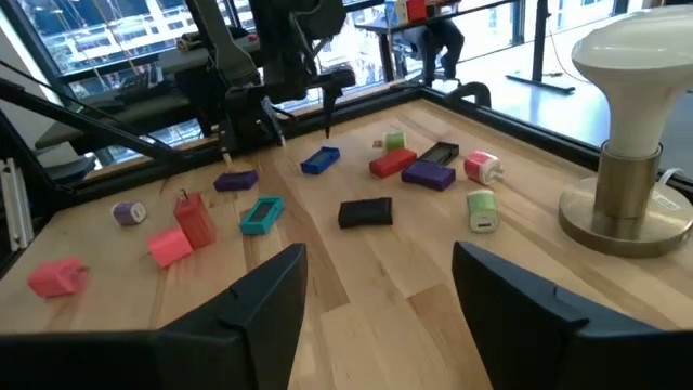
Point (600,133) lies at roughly 220.4 centimeters from the camera.
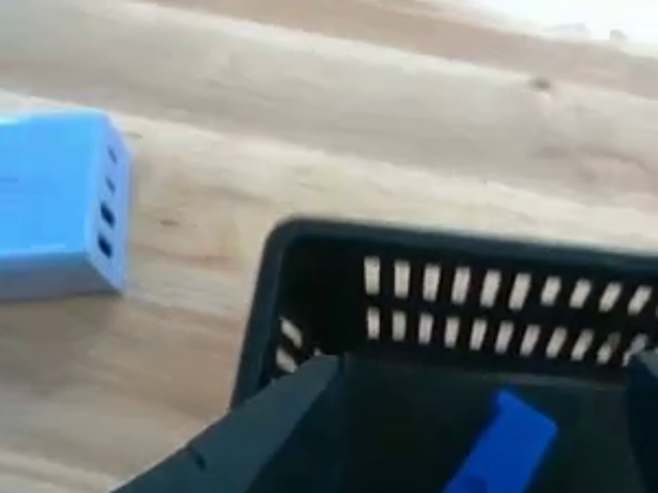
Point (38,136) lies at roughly 20.3 centimeters from the camera.
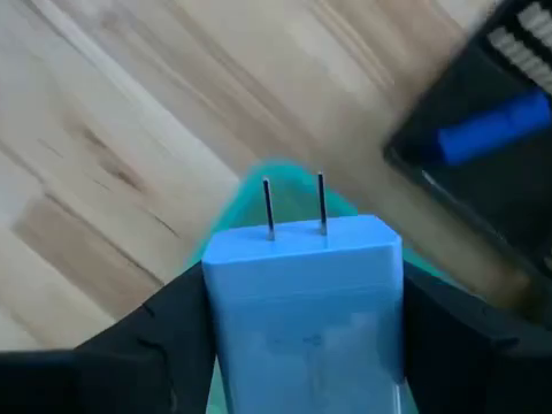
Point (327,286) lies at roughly 8.0 centimeters from the camera.
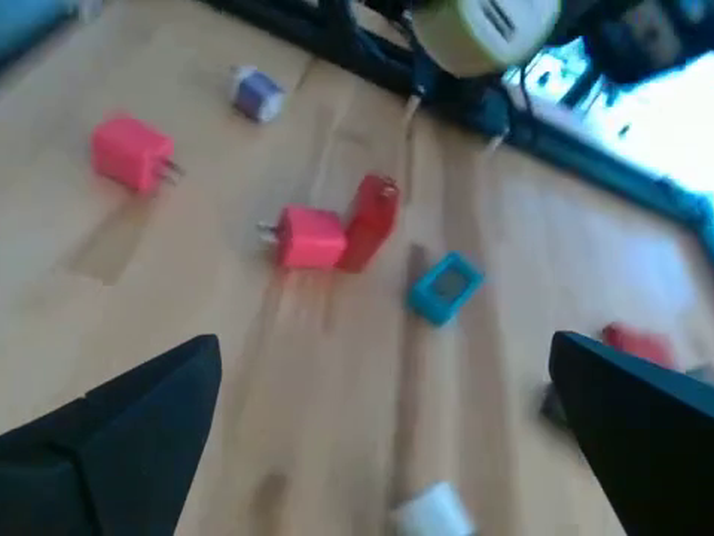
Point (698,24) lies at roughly 21.0 centimeters from the camera.
